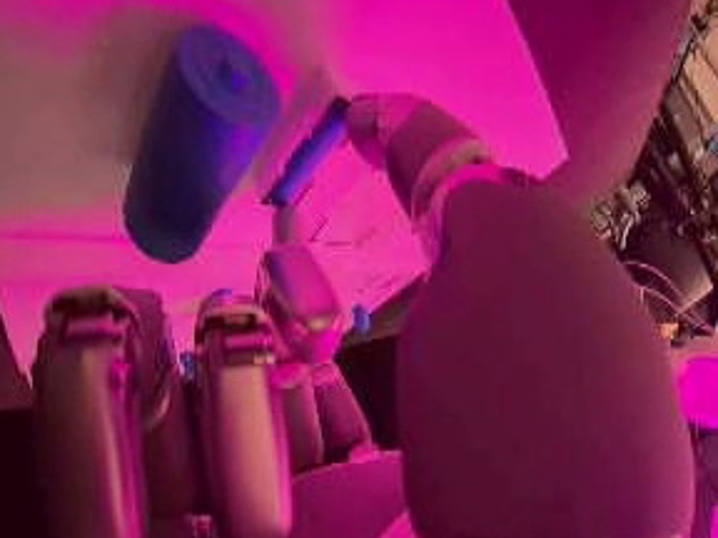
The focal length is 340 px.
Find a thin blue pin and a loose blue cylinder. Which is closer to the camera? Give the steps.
Thin blue pin: at (307, 150), depth ≈ 12.8 cm
Loose blue cylinder: at (203, 140), depth ≈ 7.8 cm
Comparison: 7.8 < 12.8
Closer to the camera: loose blue cylinder
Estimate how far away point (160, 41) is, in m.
0.078
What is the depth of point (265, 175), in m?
0.141
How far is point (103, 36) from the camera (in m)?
0.066
